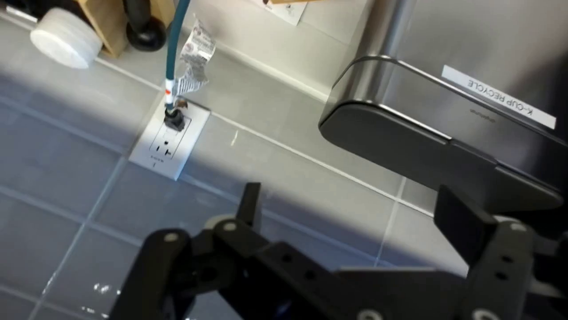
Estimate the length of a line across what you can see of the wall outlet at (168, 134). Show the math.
True span ≈ 6.9 cm
Opposite edges: (147, 124), (192, 147)
Span in pixels = √((192 − 147)² + (147 − 124)²) = 51 px
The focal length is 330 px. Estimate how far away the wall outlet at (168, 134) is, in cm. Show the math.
Distance from the camera = focal length × true span ÷ span in pixels = 330 × 6.9 ÷ 51 = 44.6 cm
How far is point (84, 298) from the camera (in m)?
0.41
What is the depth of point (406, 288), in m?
0.09
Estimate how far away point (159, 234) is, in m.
0.11
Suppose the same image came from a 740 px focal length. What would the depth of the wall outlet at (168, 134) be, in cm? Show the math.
Distance from the camera = focal length × true span ÷ span in pixels = 740 × 6.9 ÷ 51 = 100.1 cm
